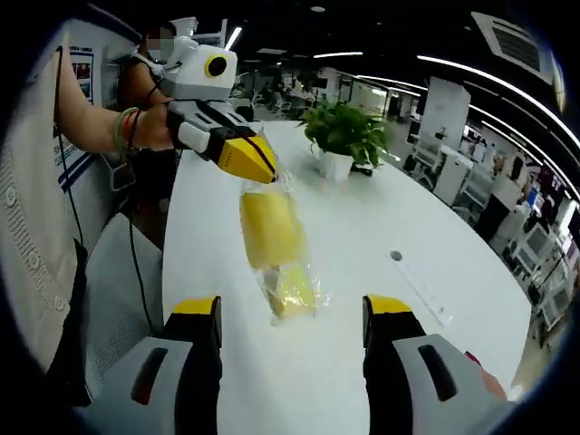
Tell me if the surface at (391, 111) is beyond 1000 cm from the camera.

No

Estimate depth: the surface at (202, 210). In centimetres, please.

56.3 cm

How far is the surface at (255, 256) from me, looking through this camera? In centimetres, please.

17.2 cm

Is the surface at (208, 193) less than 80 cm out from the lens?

Yes

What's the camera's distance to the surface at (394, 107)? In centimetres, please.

427.5 cm

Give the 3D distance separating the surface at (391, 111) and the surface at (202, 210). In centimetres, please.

579.5 cm

